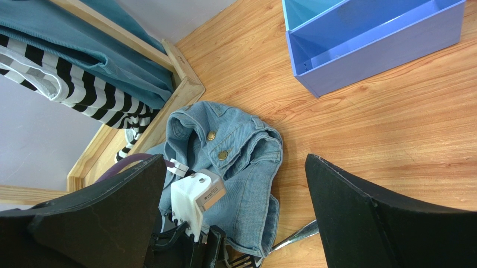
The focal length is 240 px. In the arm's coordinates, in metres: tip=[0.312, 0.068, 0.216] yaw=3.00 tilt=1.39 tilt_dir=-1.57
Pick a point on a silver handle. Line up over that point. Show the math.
Silver handle: at (297, 234)
Spot straight below the gripper: (339, 204)
Error right in the picture ≈ -0.060 m
Error up in the picture ≈ -0.032 m
Picture right, in the arm's axes = (cos(yaw), sin(yaw)) = (cos(3.00), sin(3.00)) = (-0.990, 0.141)
Picture up, in the arm's axes = (-sin(yaw), cos(yaw)) = (-0.141, -0.990)
Move = error right * picture right + error up * picture up = -0.060 * (-0.990, 0.141) + (-0.032) * (-0.141, -0.990) = (0.064, 0.023) m
New position = tip + move = (0.312, 0.068) + (0.064, 0.023) = (0.376, 0.091) m
Distance to move = sqrt(0.064^2 + 0.023^2) = 0.068 m
Lined up before the move (within 0.02 m)? 0.068 >= 0.02, so no
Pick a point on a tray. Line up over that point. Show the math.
Tray: at (369, 50)
Spot straight below the gripper: (339, 204)
Error right in the picture ≈ 0.082 m
Error up in the picture ≈ 0.147 m
Picture right, in the arm's axes = (cos(yaw), sin(yaw)) = (cos(3.00), sin(3.00)) = (-0.990, 0.141)
Picture up, in the arm's axes = (-sin(yaw), cos(yaw)) = (-0.141, -0.990)
Move = error right * picture right + error up * picture up = 0.082 * (-0.990, 0.141) + 0.147 * (-0.141, -0.990) = (-0.102, -0.134) m
New position = tip + move = (0.312, 0.068) + (-0.102, -0.134) = (0.210, -0.066) m
Distance to move = sqrt((-0.102)^2 + (-0.134)^2) = 0.168 m
Lined up before the move (within 0.02 m)? 0.168 >= 0.02, so no
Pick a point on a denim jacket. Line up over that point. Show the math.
Denim jacket: at (238, 162)
Spot straight below the gripper: (339, 204)
Error right in the picture ≈ -0.141 m
Error up in the picture ≈ 0.081 m
Picture right, in the arm's axes = (cos(yaw), sin(yaw)) = (cos(3.00), sin(3.00)) = (-0.990, 0.141)
Picture up, in the arm's axes = (-sin(yaw), cos(yaw)) = (-0.141, -0.990)
Move = error right * picture right + error up * picture up = -0.141 * (-0.990, 0.141) + 0.081 * (-0.141, -0.990) = (0.128, -0.100) m
New position = tip + move = (0.312, 0.068) + (0.128, -0.100) = (0.440, -0.032) m
Distance to move = sqrt(0.128^2 + (-0.100)^2) = 0.162 m
Lined up before the move (within 0.02 m)? 0.162 >= 0.02, so no
